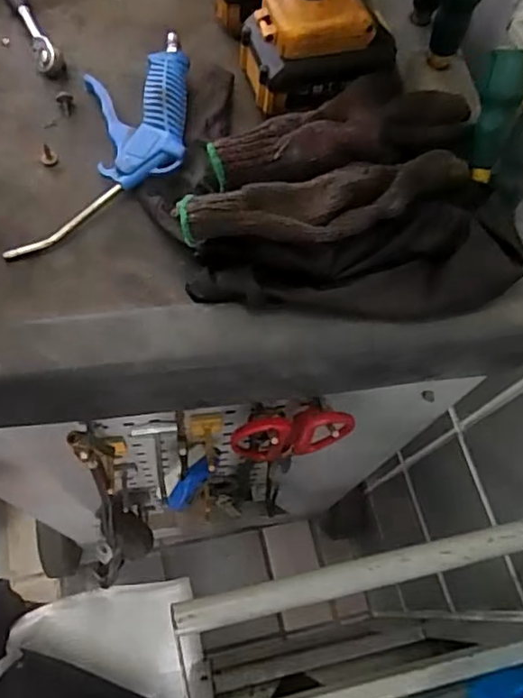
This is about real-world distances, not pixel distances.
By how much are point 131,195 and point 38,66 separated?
6.11 inches

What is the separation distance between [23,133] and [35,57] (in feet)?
0.273

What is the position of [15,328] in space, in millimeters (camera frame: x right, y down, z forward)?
(-153, -13, 362)

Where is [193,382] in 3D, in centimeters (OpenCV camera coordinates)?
(-4.5, 2.1, 38.2)

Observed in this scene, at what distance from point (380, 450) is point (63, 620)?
74.1 centimetres

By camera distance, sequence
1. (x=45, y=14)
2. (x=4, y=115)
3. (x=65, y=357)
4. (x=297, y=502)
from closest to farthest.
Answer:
1. (x=65, y=357)
2. (x=4, y=115)
3. (x=45, y=14)
4. (x=297, y=502)

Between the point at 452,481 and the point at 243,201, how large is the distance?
2.619 ft

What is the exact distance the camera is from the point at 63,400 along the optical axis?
38.1 cm

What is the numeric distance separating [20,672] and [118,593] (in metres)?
0.201

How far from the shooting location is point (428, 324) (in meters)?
0.389

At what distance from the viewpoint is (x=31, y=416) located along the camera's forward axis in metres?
0.396

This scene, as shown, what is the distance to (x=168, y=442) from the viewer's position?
645 mm

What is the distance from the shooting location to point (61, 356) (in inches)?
14.08

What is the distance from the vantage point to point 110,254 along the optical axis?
0.421 meters

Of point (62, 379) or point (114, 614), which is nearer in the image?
point (62, 379)

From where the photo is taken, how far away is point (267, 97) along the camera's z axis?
1.510 ft

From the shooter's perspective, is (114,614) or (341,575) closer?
(341,575)

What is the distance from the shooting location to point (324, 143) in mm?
411

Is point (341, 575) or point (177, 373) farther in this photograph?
point (341, 575)

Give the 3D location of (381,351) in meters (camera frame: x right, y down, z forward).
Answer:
(0.076, 0.001, 0.385)

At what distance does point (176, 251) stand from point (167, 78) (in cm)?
15.5

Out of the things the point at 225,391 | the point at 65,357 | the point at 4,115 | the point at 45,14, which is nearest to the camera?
the point at 65,357

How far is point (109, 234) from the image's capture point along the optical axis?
428 millimetres
